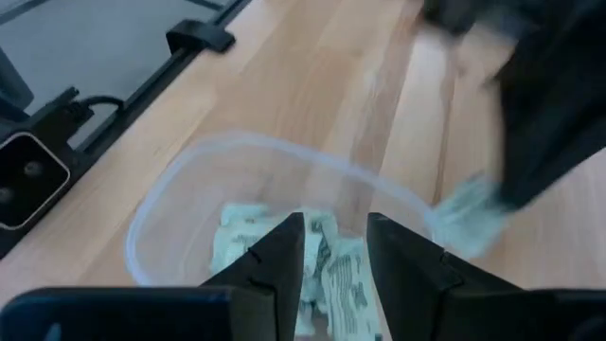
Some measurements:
* **camera depth of the sachets at x=326, y=260 (cm):** 16.7
* **Wrist image vertical direction from the tool axis for the sachets at x=326, y=260:** down
* **left or right from the fingertips to the bin at x=151, y=213:** left
* **tool tip to the bin at x=151, y=213 along axis (cm):** 6.9
